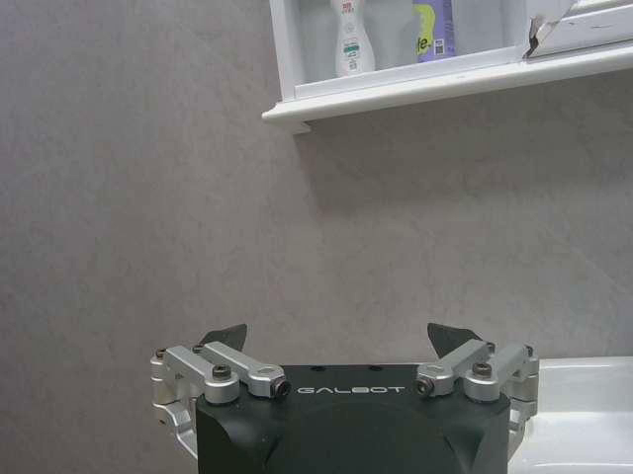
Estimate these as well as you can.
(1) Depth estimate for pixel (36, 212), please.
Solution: 697 mm
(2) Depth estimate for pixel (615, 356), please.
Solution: 531 mm
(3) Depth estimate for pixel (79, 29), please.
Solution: 628 mm
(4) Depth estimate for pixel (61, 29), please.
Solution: 634 mm
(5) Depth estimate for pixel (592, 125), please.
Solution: 495 mm
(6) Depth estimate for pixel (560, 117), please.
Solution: 501 mm
